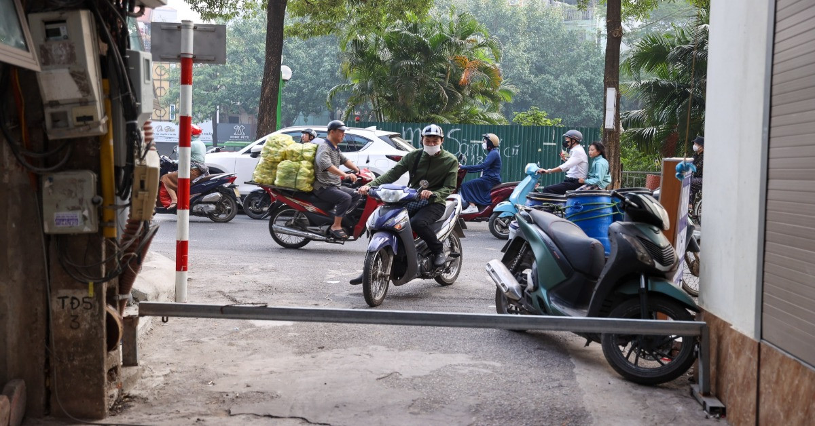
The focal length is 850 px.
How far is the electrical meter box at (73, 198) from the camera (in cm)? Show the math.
Opposite edges: (70, 171), (70, 234)
Physical span ≈ 31.5 cm
Span in pixels = 234 − 171 = 63 px
Distance from the camera = focal length × physical span / span in pixels = 850 × 31.5 / 63 = 425.0 cm
